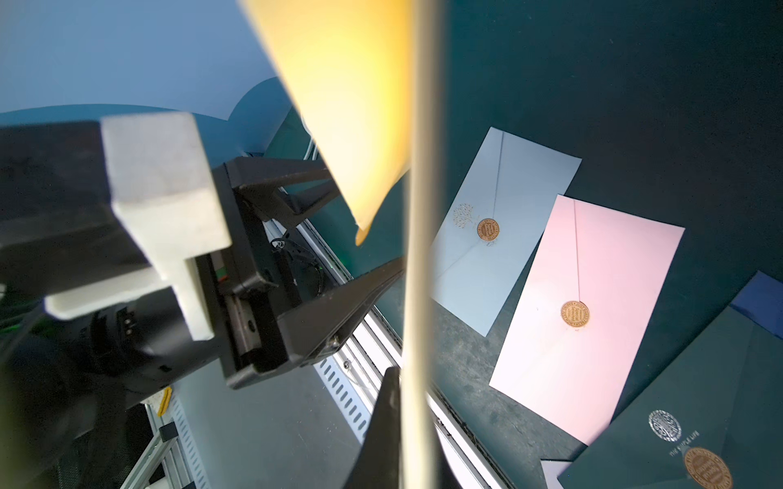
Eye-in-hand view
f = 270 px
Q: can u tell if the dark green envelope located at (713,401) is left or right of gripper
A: Right.
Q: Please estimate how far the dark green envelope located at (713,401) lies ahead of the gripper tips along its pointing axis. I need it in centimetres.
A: 9.1 centimetres.
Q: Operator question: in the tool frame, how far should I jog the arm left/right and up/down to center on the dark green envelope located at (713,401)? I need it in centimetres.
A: Right: 28.0 centimetres / down: 14.6 centimetres.
